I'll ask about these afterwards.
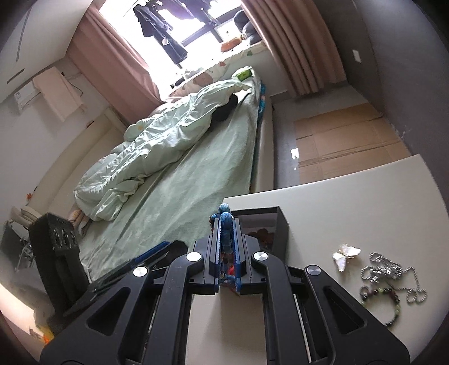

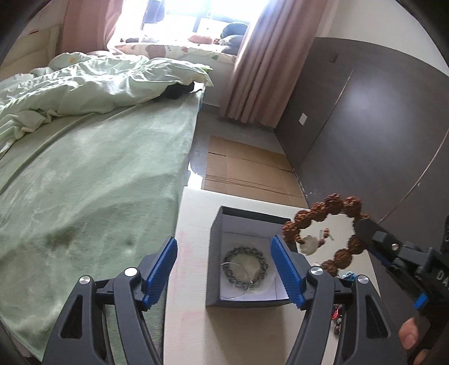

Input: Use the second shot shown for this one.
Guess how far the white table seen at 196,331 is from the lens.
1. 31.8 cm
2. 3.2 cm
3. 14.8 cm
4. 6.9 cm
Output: 3. 14.8 cm
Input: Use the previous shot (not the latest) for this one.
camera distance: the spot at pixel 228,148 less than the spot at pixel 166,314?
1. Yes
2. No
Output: 2. No
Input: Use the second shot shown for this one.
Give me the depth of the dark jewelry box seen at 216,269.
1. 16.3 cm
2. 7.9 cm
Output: 1. 16.3 cm
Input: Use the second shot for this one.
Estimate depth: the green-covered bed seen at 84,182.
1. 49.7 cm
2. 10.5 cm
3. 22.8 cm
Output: 3. 22.8 cm
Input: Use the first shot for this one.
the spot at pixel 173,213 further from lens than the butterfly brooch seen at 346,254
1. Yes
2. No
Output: 1. Yes
